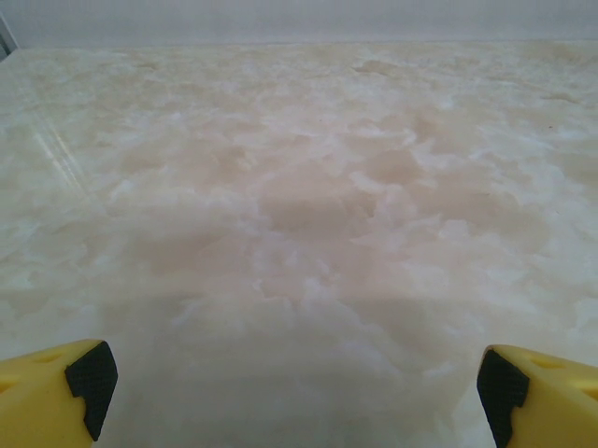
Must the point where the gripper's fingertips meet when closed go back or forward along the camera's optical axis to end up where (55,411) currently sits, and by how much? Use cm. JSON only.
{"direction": "back", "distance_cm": 2.0}

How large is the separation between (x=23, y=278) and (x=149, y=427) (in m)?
0.11

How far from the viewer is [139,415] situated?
5.76 inches

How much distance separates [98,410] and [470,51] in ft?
1.37

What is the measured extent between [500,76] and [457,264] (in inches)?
9.08

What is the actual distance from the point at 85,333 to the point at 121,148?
0.14m

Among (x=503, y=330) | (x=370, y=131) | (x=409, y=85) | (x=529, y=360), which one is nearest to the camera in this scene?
(x=529, y=360)

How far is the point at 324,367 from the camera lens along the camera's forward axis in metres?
0.16

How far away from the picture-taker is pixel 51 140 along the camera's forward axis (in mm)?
271

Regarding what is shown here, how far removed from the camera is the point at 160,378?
0.16 metres

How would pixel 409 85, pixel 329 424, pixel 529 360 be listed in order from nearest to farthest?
pixel 529 360, pixel 329 424, pixel 409 85

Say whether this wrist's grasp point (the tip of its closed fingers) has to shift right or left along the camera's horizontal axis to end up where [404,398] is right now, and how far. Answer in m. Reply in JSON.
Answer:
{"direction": "right", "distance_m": 0.045}

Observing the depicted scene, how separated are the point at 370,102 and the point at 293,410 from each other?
9.54 inches

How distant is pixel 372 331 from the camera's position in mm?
169

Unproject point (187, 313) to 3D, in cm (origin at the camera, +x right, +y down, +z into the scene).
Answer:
(-5.1, 4.1, 17.7)

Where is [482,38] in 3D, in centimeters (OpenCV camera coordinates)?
(20.8, -20.6, 39.8)

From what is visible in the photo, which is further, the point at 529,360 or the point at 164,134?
the point at 164,134

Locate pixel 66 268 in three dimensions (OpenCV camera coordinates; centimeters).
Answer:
(-12.1, 2.2, 19.5)

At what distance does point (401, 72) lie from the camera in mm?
335

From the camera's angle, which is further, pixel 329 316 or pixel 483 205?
pixel 483 205

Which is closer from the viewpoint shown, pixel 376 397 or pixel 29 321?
pixel 376 397

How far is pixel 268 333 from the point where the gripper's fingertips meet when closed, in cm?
7.8

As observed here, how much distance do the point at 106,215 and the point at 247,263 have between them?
0.10 metres

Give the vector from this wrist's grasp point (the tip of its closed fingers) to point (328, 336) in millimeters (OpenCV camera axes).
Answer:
(16, 16, 74)

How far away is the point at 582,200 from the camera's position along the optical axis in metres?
0.23

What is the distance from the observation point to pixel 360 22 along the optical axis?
0.40 m

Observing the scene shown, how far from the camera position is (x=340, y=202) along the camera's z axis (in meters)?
0.23
